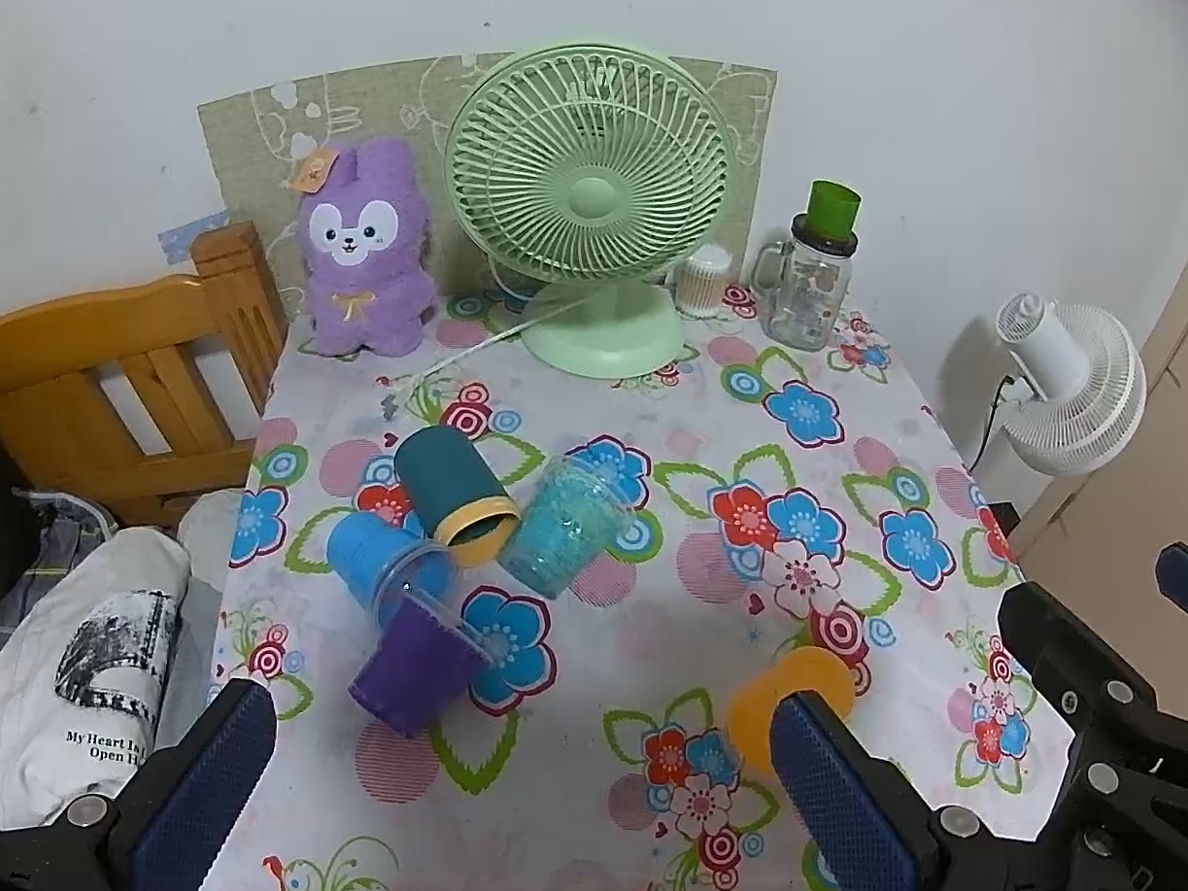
In this image, the depth of the blue cup at (375, 557) is roughly 38.7 cm.
Width-wise, the purple cup at (428, 658) comes in at 6.0 cm.
The range from the camera to the purple cup at (428, 658) is 34.8 cm.
